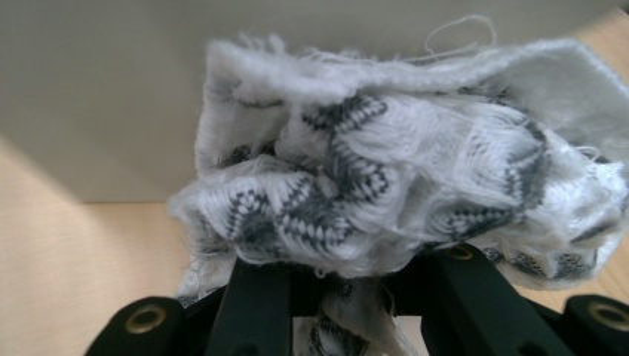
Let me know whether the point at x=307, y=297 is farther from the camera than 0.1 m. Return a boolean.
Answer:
False
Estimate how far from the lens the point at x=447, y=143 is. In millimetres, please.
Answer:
Estimated at 61 mm.
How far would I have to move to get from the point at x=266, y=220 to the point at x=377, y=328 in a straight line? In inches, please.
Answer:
Around 1.6 in, point to point.
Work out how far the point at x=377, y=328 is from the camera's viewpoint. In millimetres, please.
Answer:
77 mm.
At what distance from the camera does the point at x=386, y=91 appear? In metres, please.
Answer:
0.062 m.
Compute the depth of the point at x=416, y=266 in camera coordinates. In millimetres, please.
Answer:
I'd estimate 77 mm.
